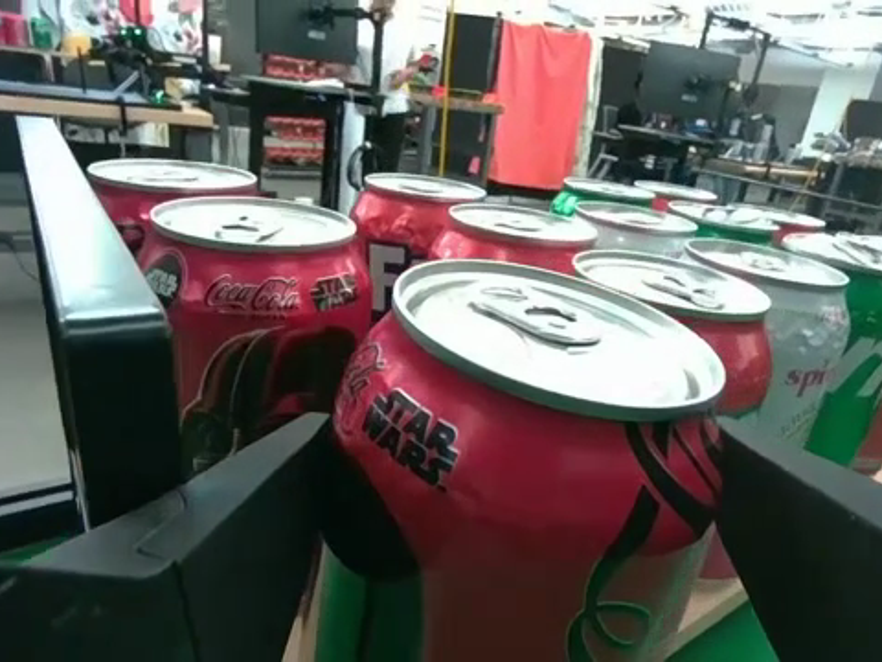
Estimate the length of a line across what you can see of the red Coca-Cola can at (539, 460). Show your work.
True size ≈ 5.5 cm
Edge pixels: (342, 460), (717, 460)
Size in the image = 717 − 342 = 375 px
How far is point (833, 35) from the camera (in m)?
4.527
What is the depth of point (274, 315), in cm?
14.2
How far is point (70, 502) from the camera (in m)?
0.265
